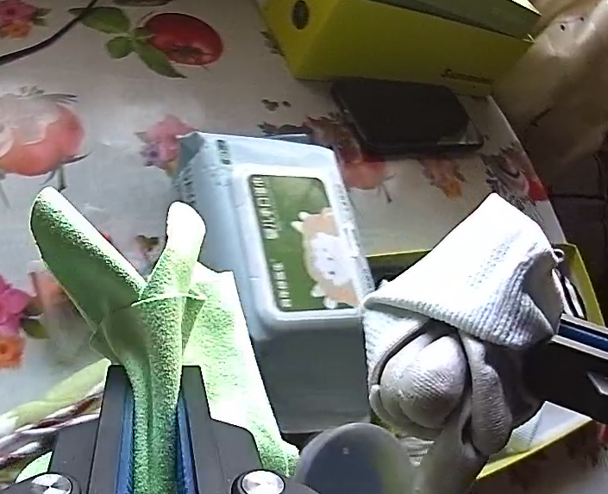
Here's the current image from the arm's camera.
The distance from the camera to the spot at column 218, row 409 is 12.7 centimetres.
The distance from the camera to the spot at column 556, row 429 is 39.1 centimetres.
The distance from the camera to the spot at column 427, row 264 is 15.6 centimetres.
